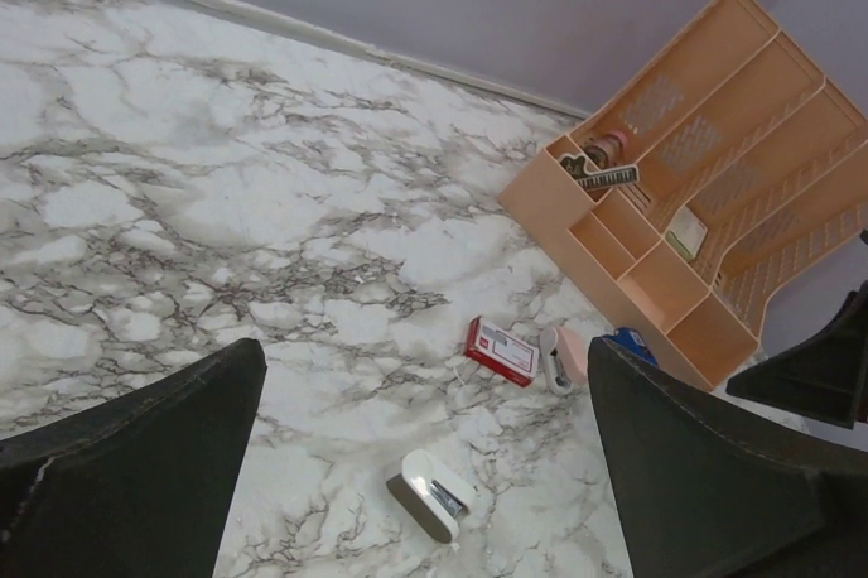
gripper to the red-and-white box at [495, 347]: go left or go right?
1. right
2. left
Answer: 1
